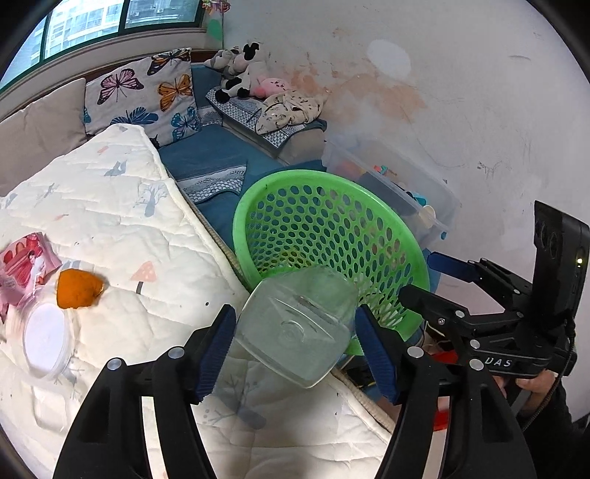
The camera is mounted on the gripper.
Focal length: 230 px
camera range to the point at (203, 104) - 98.0 cm
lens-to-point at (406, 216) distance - 55.9 cm
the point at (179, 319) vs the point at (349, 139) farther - the point at (349, 139)
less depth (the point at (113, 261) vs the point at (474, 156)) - the point at (113, 261)
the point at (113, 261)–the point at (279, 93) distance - 98.8 cm
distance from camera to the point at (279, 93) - 84.3 cm
